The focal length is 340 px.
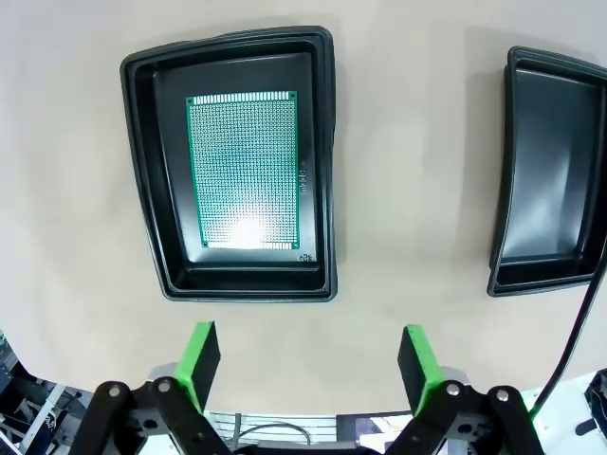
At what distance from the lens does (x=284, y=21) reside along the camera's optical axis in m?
0.197

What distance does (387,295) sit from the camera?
0.928ft

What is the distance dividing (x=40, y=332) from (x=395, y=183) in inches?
18.20

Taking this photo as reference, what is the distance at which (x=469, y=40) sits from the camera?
7.53 inches

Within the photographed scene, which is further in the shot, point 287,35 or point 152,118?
point 152,118

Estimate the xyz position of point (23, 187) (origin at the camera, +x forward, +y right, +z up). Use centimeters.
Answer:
(25.7, -28.2, 5.1)

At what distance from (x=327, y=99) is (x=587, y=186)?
0.247 m

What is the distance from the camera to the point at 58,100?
222 mm

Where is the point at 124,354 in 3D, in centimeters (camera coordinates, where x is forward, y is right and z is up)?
(33.9, -20.6, -13.6)

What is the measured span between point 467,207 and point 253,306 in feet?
0.652

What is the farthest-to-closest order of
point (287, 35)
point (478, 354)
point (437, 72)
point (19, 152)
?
point (478, 354) → point (19, 152) → point (437, 72) → point (287, 35)

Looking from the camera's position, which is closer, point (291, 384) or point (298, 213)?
point (298, 213)

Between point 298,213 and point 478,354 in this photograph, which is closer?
point 298,213

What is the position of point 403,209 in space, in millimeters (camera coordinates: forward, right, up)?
(249, 76, 22)

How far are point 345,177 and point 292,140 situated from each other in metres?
0.047

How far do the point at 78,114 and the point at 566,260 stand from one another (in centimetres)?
45.5

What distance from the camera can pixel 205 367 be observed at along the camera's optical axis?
0.117 meters

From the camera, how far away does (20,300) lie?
1.064 feet

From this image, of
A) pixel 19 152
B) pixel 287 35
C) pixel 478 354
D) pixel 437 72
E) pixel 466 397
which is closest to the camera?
pixel 466 397

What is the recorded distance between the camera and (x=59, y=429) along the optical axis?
2074 millimetres

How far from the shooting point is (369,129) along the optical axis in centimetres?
22.6

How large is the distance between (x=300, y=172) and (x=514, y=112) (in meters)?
0.158

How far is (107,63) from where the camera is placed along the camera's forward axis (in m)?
0.209
